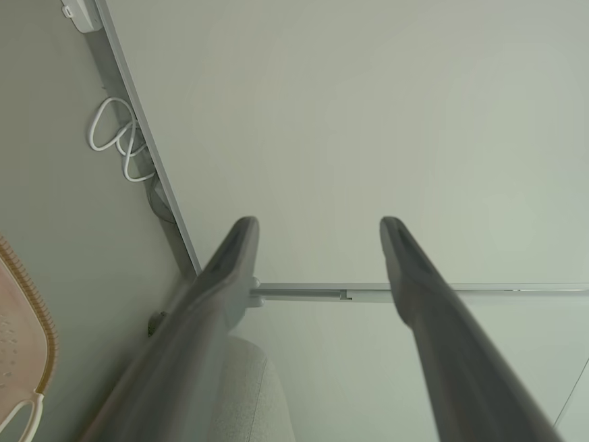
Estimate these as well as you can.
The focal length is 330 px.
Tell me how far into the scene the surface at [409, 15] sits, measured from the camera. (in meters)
The camera is separated from the surface at [409, 15] by 0.536m.
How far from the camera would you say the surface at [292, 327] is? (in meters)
The z-distance from the camera to the surface at [292, 327] is 1.080m.
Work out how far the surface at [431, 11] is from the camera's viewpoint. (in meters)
From the viewpoint of this photo, the surface at [431, 11] is 0.526m away.
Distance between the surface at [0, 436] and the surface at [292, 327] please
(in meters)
The Euclidean distance from the surface at [0, 436] to the surface at [292, 327] measures 0.709m.
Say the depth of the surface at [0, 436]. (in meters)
The surface at [0, 436] sits 0.515m from the camera.
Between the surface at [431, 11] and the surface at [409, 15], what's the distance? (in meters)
The 3D distance between the surface at [431, 11] and the surface at [409, 15] comes to 0.037m.
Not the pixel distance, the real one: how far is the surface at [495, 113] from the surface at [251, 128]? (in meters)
The surface at [251, 128] lies at a distance from the surface at [495, 113] of about 0.502m.
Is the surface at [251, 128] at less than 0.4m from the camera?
no
